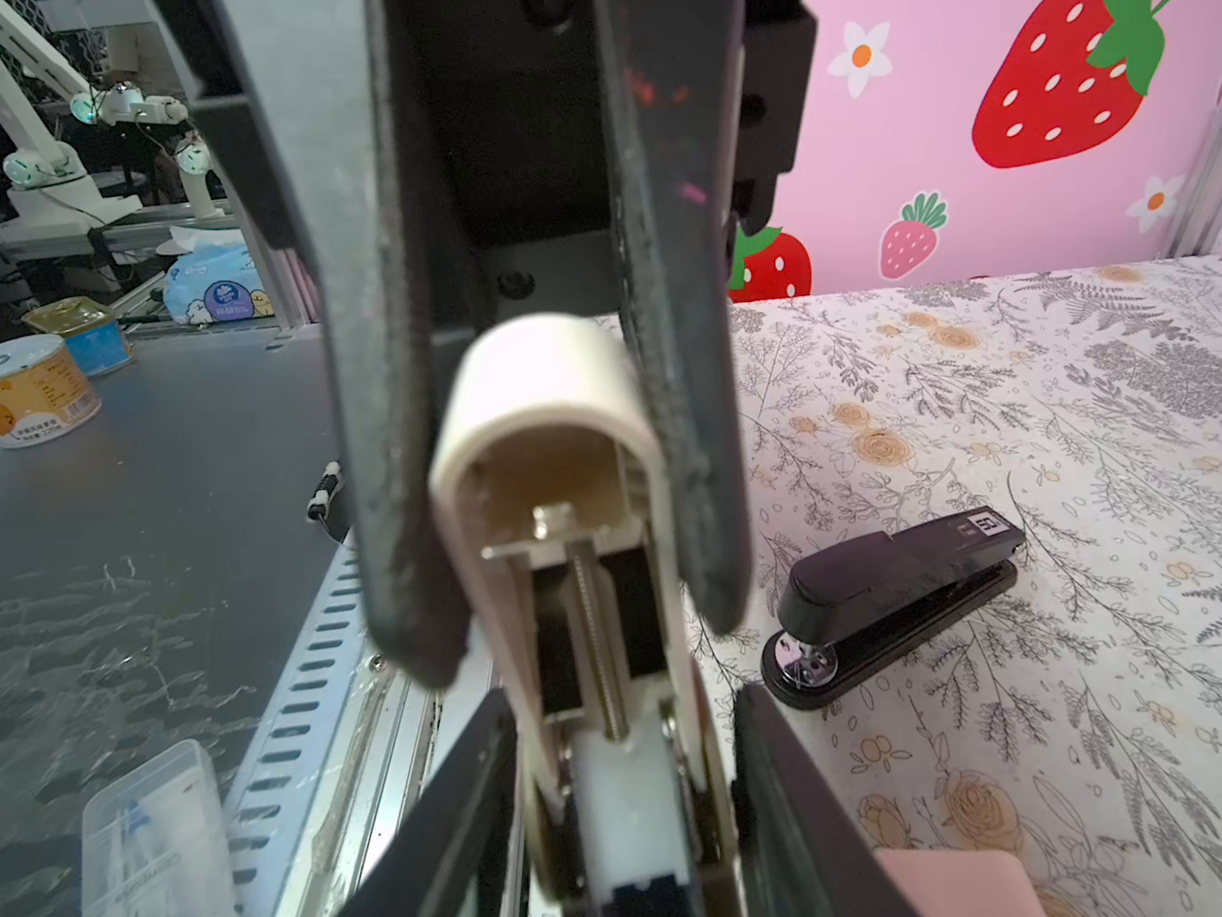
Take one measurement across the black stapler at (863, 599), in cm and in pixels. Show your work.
True size ≈ 14.5 cm
Opposite edges: (762, 664), (997, 515)
Apparent size = √((997 − 762)² + (664 − 515)²) = 278 px
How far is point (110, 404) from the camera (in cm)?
53.7
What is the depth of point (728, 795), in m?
0.080
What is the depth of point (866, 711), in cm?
26.6
